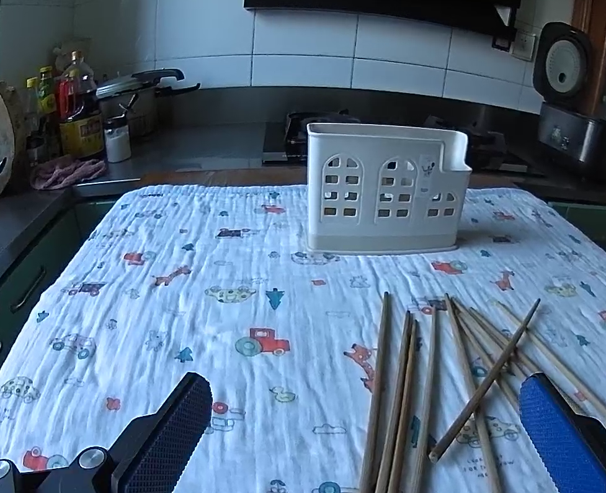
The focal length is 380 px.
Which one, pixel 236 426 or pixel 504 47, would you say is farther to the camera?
pixel 504 47

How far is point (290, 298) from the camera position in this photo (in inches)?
14.52

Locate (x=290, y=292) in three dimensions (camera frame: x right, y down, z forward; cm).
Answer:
(-1.3, 4.5, 37.7)

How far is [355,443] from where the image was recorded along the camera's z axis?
229 millimetres

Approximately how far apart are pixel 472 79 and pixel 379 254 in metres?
1.073

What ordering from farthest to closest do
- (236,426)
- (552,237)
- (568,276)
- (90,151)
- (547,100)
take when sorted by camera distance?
(547,100), (90,151), (552,237), (568,276), (236,426)

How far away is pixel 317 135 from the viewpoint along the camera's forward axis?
15.24 inches

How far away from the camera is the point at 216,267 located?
424mm

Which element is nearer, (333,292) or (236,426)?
(236,426)

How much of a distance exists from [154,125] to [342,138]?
2.899 ft

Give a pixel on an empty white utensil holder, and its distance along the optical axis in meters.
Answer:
(384, 188), 0.413 meters

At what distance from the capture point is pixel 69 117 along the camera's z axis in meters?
0.805

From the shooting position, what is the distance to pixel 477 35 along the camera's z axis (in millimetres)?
1093

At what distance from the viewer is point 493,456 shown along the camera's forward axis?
0.680 feet

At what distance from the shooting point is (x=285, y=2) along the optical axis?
985 millimetres

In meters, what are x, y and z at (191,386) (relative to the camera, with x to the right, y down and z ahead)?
(-0.032, 0.038, 0.098)

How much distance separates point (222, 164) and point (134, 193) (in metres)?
0.235

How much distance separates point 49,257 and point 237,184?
418 mm
